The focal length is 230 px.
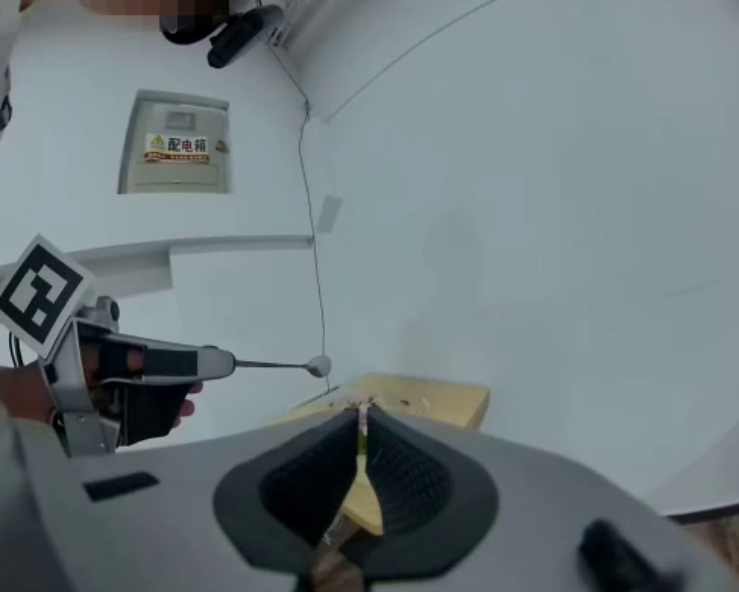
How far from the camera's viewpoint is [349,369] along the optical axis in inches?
47.69

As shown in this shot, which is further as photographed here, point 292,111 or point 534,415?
point 292,111

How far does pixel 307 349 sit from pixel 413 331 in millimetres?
516

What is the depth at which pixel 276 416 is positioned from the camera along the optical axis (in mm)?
923

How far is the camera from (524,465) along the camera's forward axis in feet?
0.176

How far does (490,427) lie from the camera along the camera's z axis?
0.767 m

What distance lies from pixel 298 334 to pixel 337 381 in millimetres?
347

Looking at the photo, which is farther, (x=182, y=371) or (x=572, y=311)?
(x=572, y=311)

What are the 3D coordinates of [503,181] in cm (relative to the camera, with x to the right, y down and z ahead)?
(43.2, -36.8, 63.9)

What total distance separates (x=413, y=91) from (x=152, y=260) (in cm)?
126.6

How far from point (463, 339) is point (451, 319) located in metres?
0.086

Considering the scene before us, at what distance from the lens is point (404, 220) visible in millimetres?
908

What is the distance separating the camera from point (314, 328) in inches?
44.06

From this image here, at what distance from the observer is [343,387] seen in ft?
3.268

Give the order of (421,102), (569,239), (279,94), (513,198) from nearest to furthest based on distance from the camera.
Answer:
(569,239), (513,198), (421,102), (279,94)

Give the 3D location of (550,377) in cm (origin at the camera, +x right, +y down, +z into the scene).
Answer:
(58.8, 26.2, 61.8)

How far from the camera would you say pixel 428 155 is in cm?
78.7
